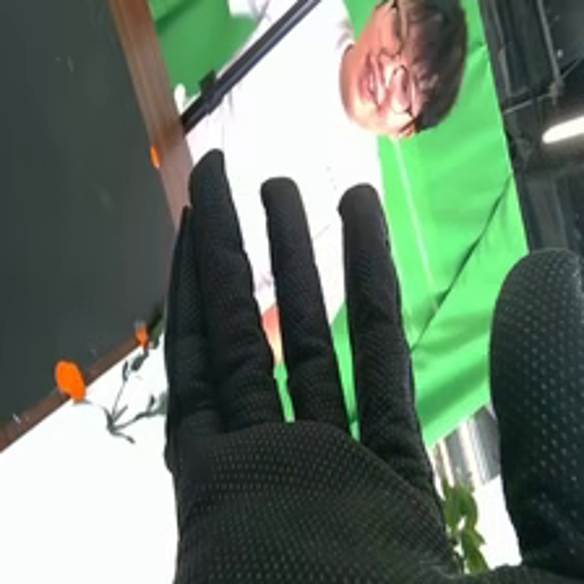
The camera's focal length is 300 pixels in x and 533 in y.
the point at [147, 467] distance to camera	10.1 inches
the point at [142, 66] vs the point at [50, 264] farther	The point at [142, 66]
depth reading for the point at [105, 254]	10.8 inches
the point at [439, 376] depth from viewpoint	60.2 inches
the point at [129, 465] camera range	9.4 inches
the point at [79, 413] camera range	8.3 inches
